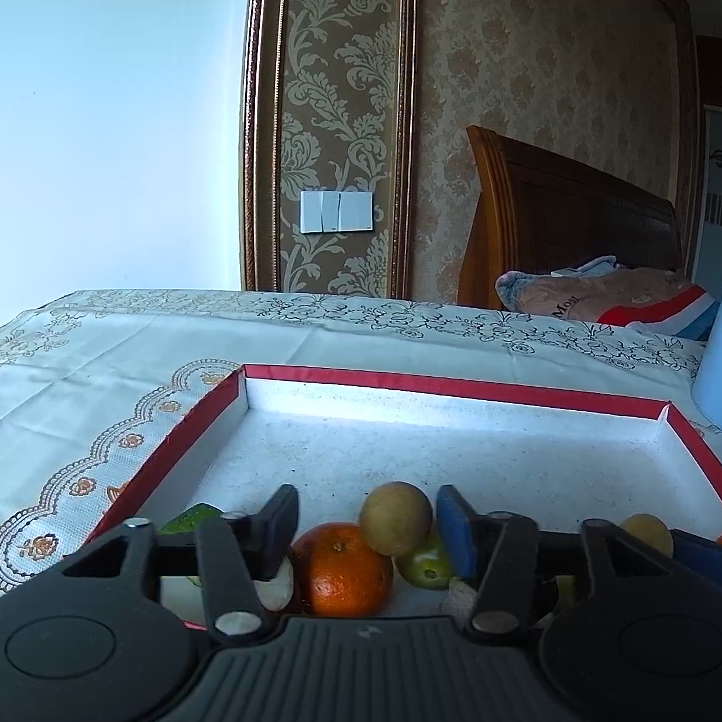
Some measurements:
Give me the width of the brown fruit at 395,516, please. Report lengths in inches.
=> Around 1.1 inches.
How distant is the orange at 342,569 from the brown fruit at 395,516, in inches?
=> Around 1.1 inches.
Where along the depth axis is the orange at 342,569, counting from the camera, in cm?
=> Around 15.2 centimetres.
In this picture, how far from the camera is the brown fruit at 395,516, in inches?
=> Around 6.2 inches.
